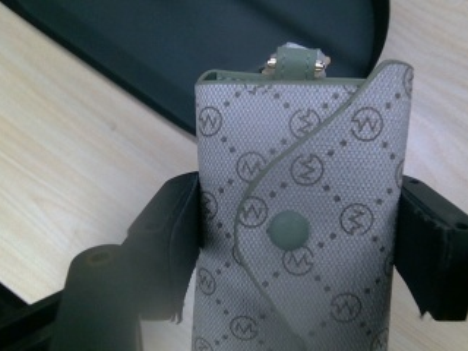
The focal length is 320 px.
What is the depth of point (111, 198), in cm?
22.9
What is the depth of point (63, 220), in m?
0.234
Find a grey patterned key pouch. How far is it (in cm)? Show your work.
Location: (303, 220)
Opposite edges: (202, 197), (396, 200)
Size in pixels = √((396 − 202)² + (200 − 197)²) = 194 px
True size ≈ 5.0 cm
Depth = focal length × true size ÷ size in pixels = 320 × 5.0 ÷ 194 = 8.2 cm
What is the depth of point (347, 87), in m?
0.075
